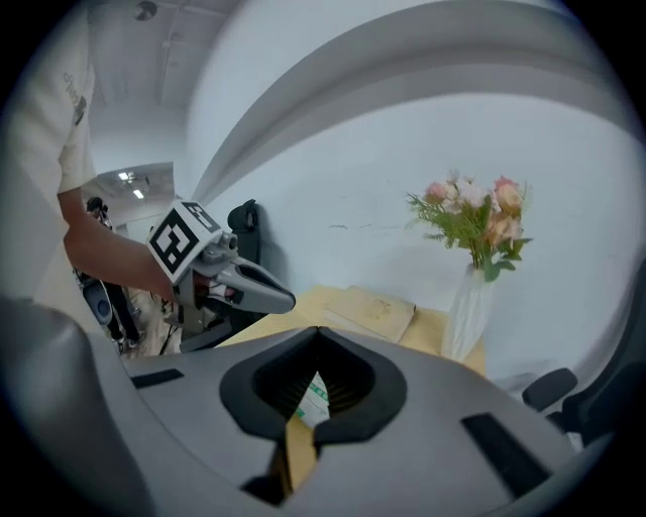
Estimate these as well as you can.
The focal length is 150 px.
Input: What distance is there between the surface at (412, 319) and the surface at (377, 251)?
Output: The estimated distance from the surface at (377, 251) to the surface at (412, 319) is 22.7 centimetres.
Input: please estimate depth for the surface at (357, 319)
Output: The distance between the lens and the surface at (357, 319) is 36.5 centimetres.
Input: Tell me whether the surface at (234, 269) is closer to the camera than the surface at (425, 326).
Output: Yes.
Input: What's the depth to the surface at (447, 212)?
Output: The range from the camera to the surface at (447, 212) is 16.6 centimetres.
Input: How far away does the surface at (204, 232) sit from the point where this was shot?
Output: Seen from the camera, the surface at (204, 232) lies at a depth of 13.7 centimetres.
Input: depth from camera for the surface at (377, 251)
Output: From the lens, the surface at (377, 251) is about 46.6 centimetres away.
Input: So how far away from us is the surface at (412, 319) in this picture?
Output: Seen from the camera, the surface at (412, 319) lies at a depth of 37.8 centimetres.
